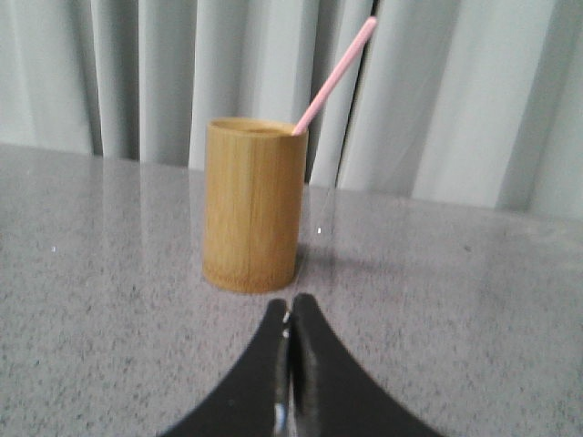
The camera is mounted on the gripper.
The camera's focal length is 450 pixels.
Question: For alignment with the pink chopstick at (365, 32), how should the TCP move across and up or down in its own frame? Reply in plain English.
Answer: The alignment correction needed for the pink chopstick at (365, 32) in the tool frame is 4.8 cm to the right and 7.5 cm up.

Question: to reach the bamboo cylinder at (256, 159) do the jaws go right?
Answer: No

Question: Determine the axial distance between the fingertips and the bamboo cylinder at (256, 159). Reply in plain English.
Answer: The axial distance from the jaws to the bamboo cylinder at (256, 159) is 21.1 cm.

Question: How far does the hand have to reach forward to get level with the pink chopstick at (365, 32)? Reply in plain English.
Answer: The along-axis distance from the fingertips to the pink chopstick at (365, 32) works out to 23.7 cm.

